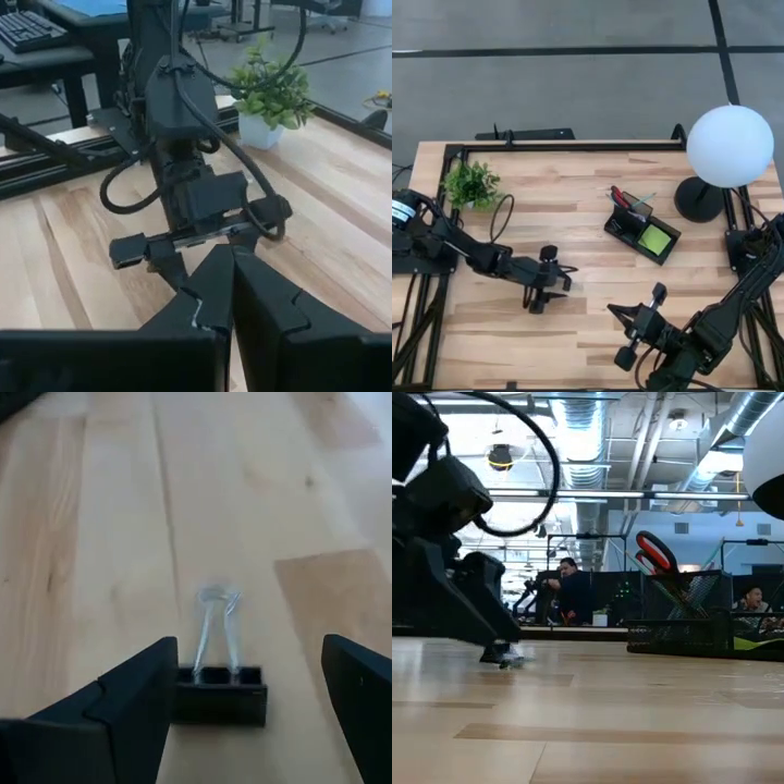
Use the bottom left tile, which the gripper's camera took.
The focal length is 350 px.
Q: How far does pixel (388, 579) lie from the point of view of this shot, in centimeters?
A: around 14.6 cm
Q: How far does pixel (129, 510) lie from the point of view of this shot, in centimeters?
A: around 18.4 cm
Q: How far does the small black binder clip at (220, 695) lie from the point of view of this shot, in centimeters?
A: around 11.4 cm
Q: How far does pixel (187, 669) lie from the point of view of this shot, in centimeters?
A: around 12.8 cm
Q: How far does pixel (70, 504) lie from the point of view of this shot, in centimeters?
A: around 19.0 cm
Q: How far does pixel (135, 664) lie from the point of view of this shot, in centimeters?
A: around 8.4 cm
